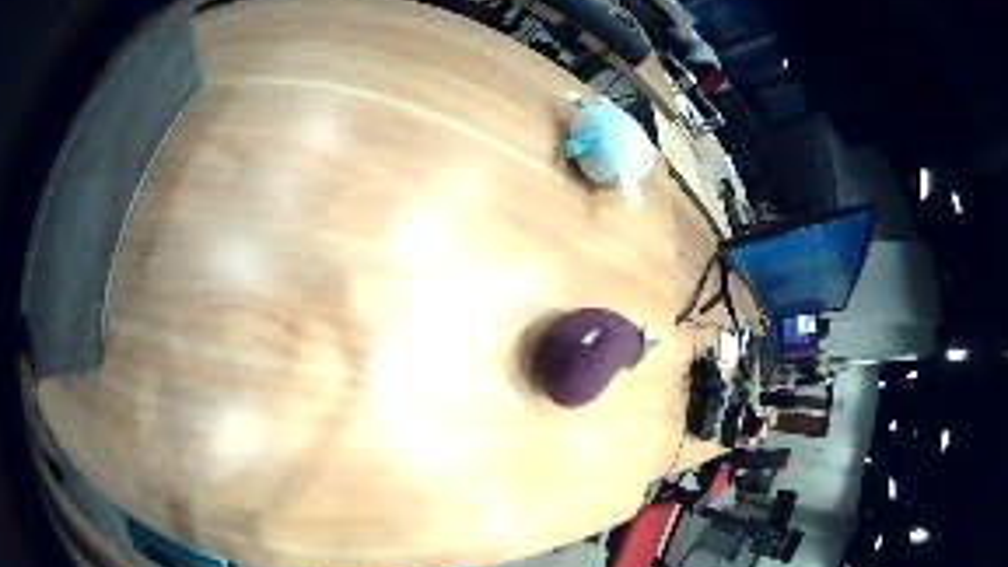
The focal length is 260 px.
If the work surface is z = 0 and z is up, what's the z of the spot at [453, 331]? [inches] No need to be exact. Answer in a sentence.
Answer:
It's 0 inches up.
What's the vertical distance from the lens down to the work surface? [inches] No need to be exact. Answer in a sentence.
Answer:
It's 9 inches up.
